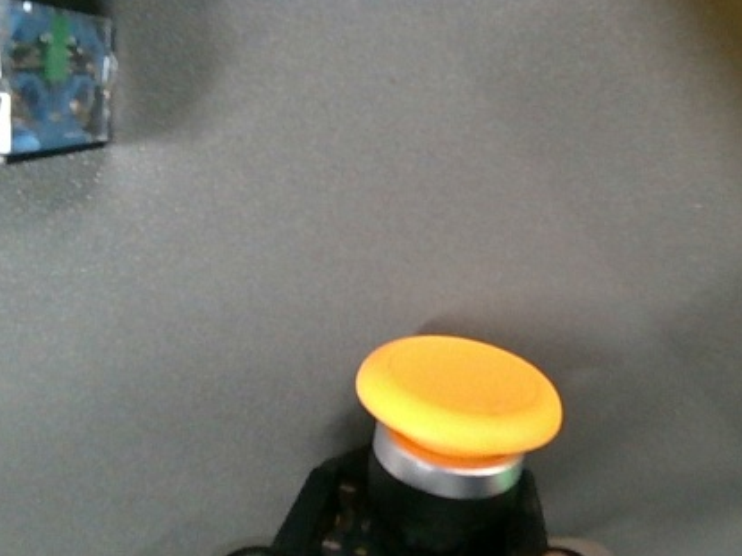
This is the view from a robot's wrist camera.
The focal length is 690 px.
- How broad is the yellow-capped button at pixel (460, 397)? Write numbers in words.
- thirty-seven millimetres
